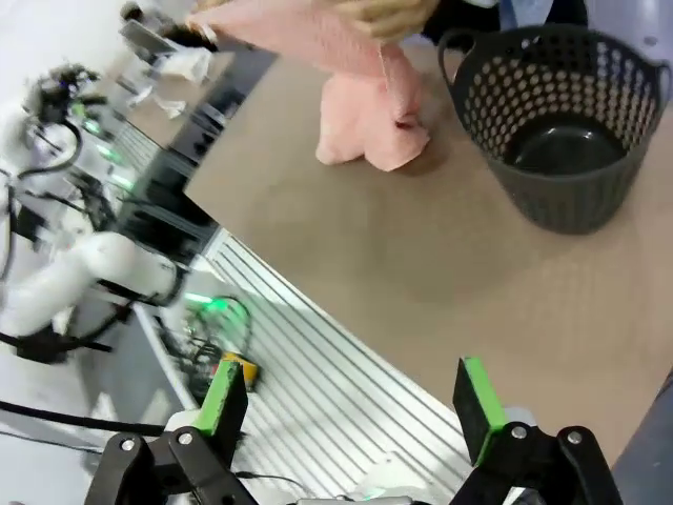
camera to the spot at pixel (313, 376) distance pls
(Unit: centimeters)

The camera is 79.2 centimeters from the spot at pixel (313, 376).

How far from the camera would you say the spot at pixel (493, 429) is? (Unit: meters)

It's about 0.094 meters away.

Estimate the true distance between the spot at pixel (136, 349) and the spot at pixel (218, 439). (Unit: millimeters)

Best guess: 1212 millimeters.

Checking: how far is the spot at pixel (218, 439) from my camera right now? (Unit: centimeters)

Maybe 10.2 centimeters.

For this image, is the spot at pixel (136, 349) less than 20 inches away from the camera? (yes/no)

no

